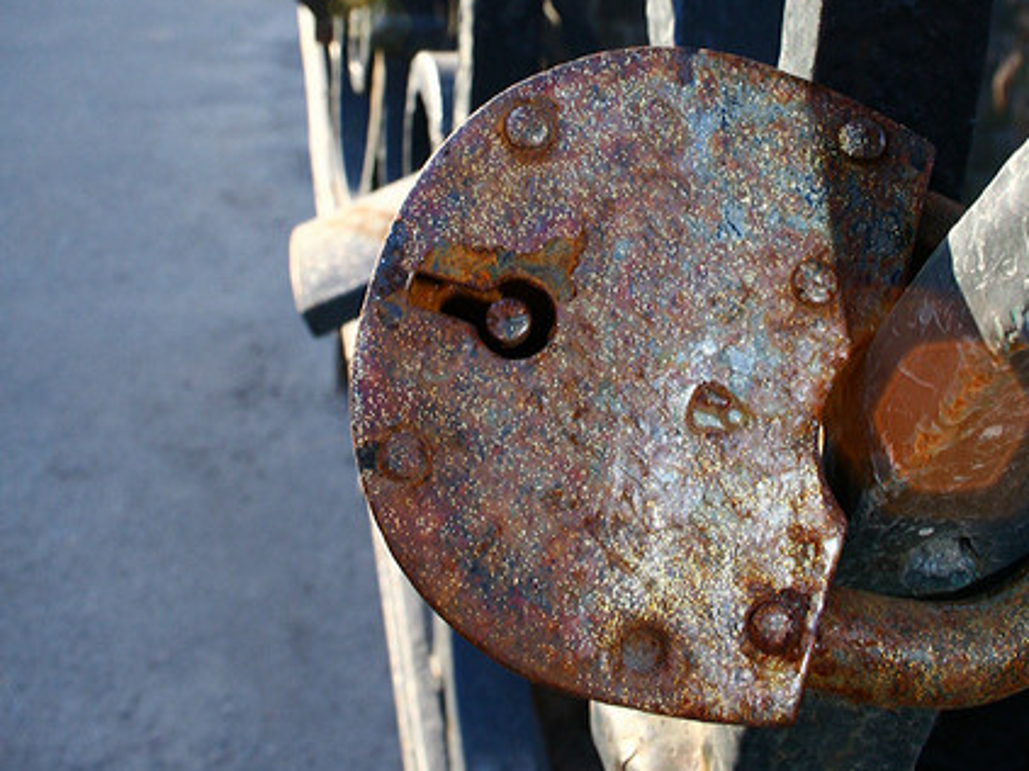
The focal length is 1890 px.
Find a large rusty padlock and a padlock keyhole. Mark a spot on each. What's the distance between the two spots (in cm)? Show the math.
Large rusty padlock: at (631, 370), depth ≈ 27.1 cm
Padlock keyhole: at (507, 317), depth ≈ 27.3 cm
Gap in the image plane ≈ 1.9 cm
Depth gap = 27.3 - 27.1 = 0.2 cm
Total distance = √(gap in the image plane² + depth gap²) = √(1.9² + 0.2²) = 1.9 cm
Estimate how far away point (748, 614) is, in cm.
25.9
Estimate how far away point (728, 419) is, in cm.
26.9
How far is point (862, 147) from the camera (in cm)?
28.1
